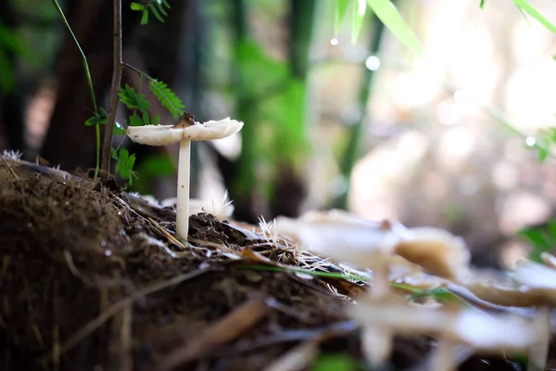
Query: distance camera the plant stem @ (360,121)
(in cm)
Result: Depth: 104.7 cm.
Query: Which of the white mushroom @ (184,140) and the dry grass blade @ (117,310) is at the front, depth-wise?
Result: The dry grass blade, by the look of it.
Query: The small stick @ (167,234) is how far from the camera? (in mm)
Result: I'd say 342 mm.
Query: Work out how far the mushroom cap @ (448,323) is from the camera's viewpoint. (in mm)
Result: Looks like 238 mm.
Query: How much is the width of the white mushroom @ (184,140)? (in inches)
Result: 2.3 in wide.
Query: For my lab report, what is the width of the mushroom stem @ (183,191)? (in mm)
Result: 5 mm
